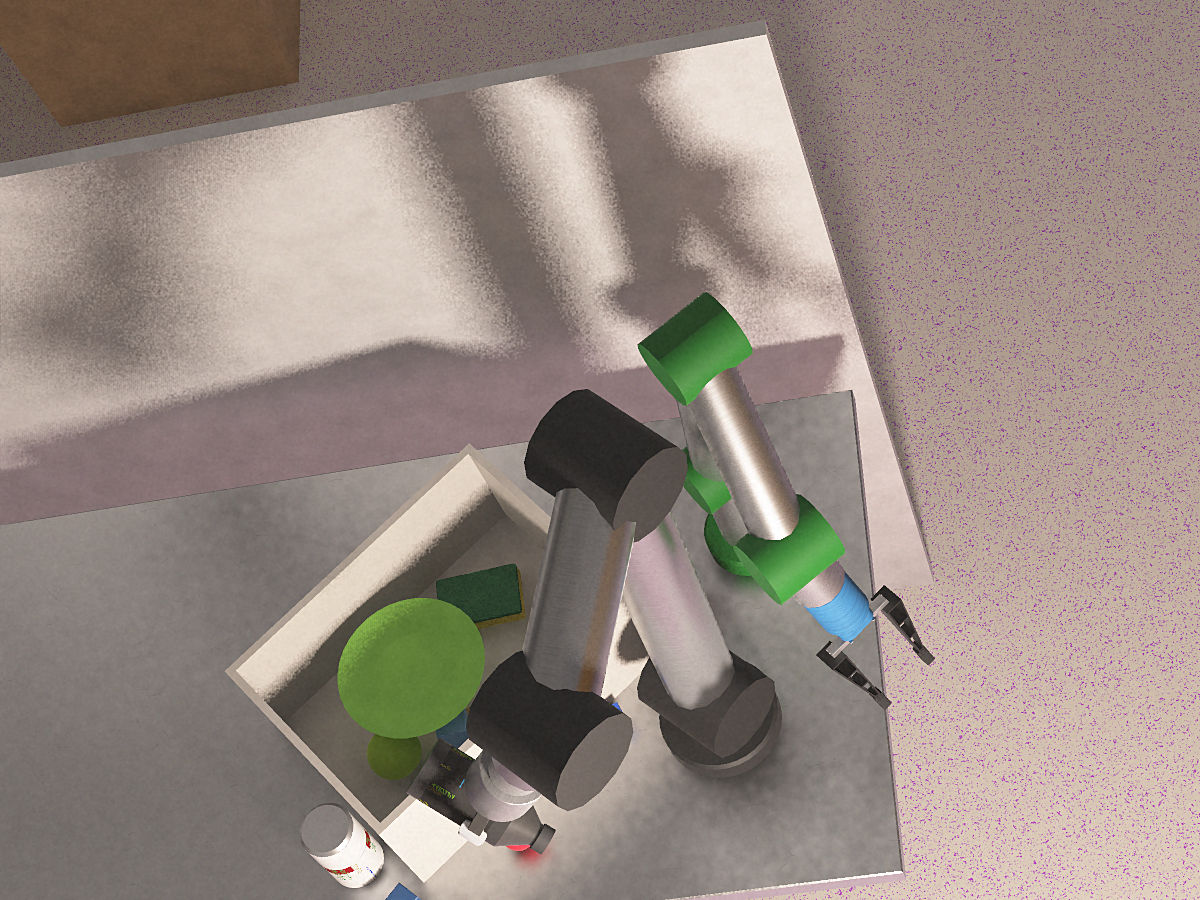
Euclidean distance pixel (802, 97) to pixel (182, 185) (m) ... 1.7
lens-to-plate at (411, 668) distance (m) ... 3.1
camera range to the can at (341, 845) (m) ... 2.9
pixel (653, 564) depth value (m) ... 2.6
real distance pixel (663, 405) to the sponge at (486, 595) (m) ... 0.4
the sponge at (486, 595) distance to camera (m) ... 3.1
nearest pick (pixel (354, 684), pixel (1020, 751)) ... pixel (354, 684)
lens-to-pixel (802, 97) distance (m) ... 4.4
